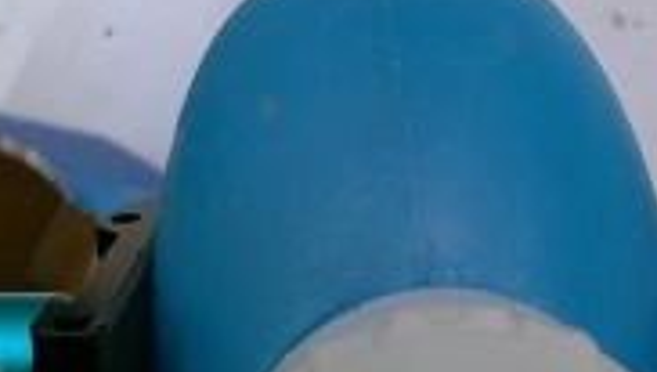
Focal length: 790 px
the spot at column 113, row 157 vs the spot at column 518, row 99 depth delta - 31 cm
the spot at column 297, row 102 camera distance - 9 cm
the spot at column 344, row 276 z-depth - 8 cm
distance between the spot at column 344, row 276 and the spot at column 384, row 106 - 2 cm
